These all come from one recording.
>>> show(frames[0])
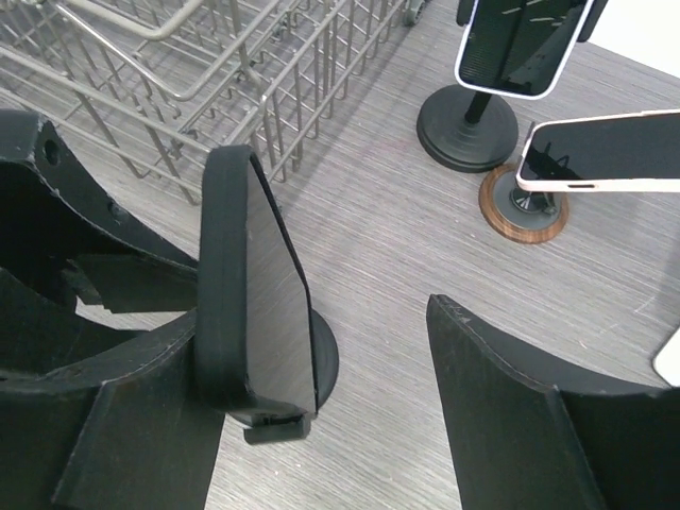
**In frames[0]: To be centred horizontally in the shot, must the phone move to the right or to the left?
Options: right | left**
left

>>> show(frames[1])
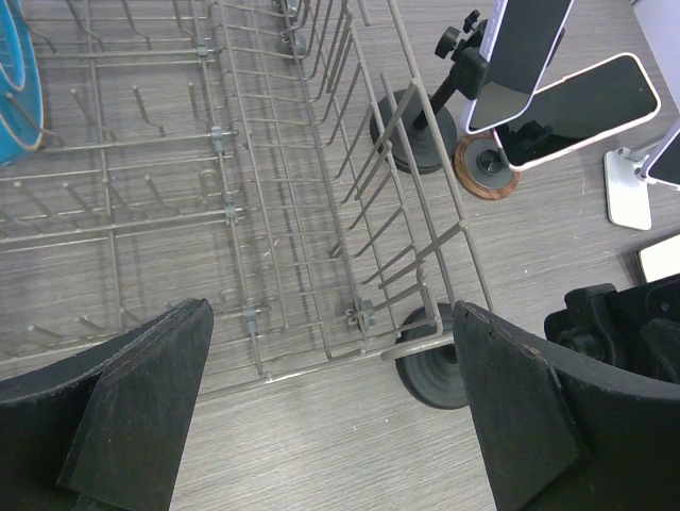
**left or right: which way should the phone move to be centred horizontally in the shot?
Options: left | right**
left

